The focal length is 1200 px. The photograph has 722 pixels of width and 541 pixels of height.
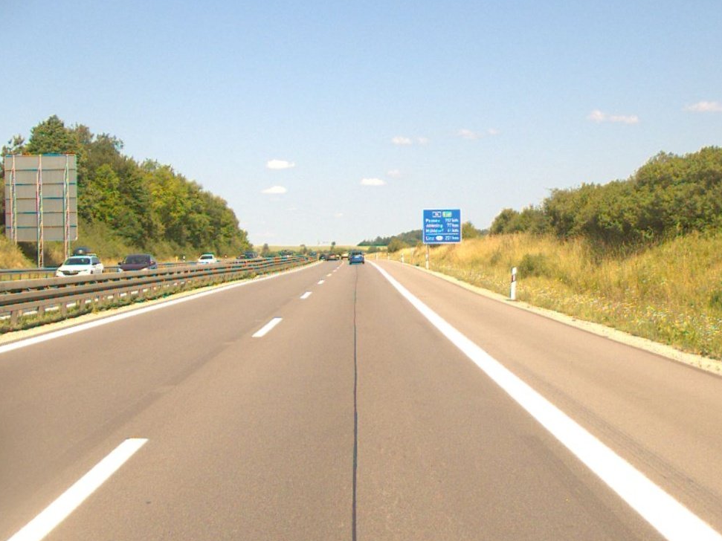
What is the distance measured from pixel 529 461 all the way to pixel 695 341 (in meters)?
13.1

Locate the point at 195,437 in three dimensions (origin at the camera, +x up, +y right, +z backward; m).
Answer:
(-1.31, -1.35, -9.91)

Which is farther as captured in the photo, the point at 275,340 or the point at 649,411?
the point at 275,340

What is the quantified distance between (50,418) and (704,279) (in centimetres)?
2019

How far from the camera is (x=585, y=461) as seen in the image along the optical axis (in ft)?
29.0

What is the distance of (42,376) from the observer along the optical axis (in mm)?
14513

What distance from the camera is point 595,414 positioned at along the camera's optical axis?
37.5 ft

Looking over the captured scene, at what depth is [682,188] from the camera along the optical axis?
3866 cm

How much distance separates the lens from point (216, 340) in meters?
20.4

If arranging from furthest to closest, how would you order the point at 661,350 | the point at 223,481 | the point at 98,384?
the point at 661,350, the point at 98,384, the point at 223,481

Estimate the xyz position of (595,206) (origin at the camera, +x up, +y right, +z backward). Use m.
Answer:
(2.42, 9.43, -47.91)

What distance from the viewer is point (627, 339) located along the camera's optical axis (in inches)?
832

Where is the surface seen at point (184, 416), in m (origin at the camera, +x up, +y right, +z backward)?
(-1.29, -1.64, -11.21)

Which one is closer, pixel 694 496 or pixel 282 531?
pixel 282 531

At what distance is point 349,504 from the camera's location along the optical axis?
7257 millimetres

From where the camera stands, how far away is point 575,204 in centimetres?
5950

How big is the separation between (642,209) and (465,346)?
22068mm

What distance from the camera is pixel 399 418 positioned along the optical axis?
11050 mm

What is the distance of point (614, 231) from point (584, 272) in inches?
74.0

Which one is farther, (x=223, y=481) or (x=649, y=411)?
(x=649, y=411)

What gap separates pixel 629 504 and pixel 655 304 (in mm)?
20438

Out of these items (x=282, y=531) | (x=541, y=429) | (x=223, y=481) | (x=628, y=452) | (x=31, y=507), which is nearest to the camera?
(x=282, y=531)

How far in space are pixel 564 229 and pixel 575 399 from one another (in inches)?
2106
